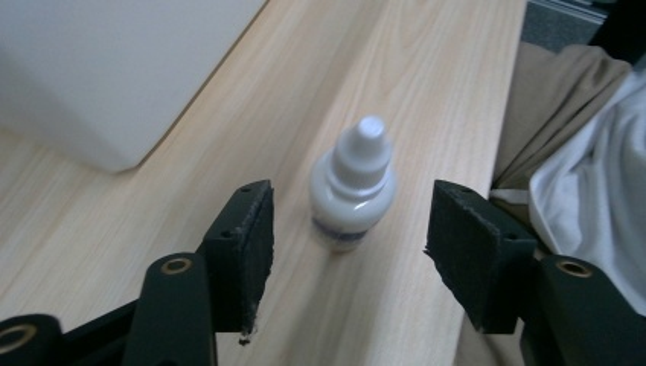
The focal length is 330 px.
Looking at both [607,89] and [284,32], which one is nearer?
[284,32]

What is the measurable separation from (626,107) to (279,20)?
283 millimetres

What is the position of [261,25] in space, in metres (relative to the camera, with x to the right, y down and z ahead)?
(-0.039, -0.099, 0.207)

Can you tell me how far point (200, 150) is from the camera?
0.172 m

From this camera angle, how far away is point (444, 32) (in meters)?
0.214

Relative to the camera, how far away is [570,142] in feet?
0.914

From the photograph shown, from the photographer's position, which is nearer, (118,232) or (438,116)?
(118,232)

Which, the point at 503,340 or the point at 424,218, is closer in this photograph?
the point at 424,218

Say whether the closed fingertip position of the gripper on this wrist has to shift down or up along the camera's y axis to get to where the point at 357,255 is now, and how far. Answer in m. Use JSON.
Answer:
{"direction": "down", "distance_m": 0.027}

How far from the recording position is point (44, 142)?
140 mm

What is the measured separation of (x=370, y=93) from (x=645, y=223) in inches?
7.96

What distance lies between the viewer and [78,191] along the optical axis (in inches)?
6.32

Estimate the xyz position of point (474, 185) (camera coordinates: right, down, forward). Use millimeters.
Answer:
(81, 1, 176)

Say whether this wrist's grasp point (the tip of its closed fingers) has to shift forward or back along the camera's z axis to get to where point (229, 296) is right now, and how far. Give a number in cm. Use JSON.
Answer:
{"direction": "back", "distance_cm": 4.2}

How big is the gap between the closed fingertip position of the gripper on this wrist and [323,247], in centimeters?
5.1

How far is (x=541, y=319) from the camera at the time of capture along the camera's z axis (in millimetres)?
63

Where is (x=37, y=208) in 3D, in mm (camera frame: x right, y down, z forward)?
(-136, 12, 156)

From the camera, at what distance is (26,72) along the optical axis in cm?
9.3

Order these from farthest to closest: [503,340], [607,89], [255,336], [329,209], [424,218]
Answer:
[607,89]
[503,340]
[424,218]
[255,336]
[329,209]

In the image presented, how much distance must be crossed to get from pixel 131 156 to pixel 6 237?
6.9 centimetres

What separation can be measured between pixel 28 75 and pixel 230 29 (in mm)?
107

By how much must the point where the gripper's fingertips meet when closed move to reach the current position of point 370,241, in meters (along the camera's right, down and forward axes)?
(0.014, 0.021, 0.047)

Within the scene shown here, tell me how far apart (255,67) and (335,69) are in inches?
1.88

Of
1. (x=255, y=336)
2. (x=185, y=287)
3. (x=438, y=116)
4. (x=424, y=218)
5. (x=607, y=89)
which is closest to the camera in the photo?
(x=185, y=287)

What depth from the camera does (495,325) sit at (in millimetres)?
73

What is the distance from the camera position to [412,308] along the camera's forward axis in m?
0.151

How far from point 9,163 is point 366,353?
0.194m
